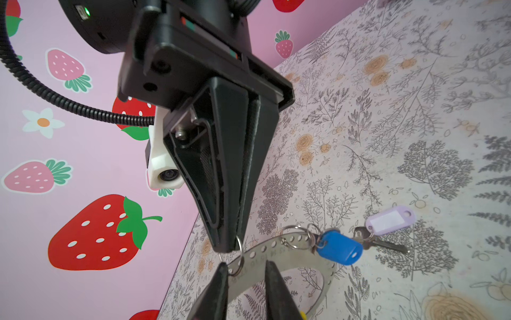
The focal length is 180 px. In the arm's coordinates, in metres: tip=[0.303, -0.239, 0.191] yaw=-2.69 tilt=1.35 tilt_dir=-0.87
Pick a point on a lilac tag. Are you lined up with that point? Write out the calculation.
Lilac tag: pixel (396, 218)
Where the gripper would land if it went straight down: (374, 310)
Offset right in the picture ≈ 0.060 m
Offset up in the picture ≈ 0.072 m
Picture right, in the arm's axes = (cos(yaw), sin(yaw)) = (cos(-2.69), sin(-2.69)) = (-0.900, -0.436)
Picture up, in the arm's axes = (-sin(yaw), cos(yaw)) = (0.436, -0.900)
Move = offset right × picture right + offset up × picture up = 0.060 × (-0.900, -0.436) + 0.072 × (0.436, -0.900) = (-0.023, -0.091) m
New position = tip + move = (0.303, -0.239) + (-0.023, -0.091) = (0.280, -0.330) m
Distance to move = √((-0.023)² + (-0.091)²) = 0.094 m
Lined up (within 0.02 m)? 0.094 ≥ 0.02, so no
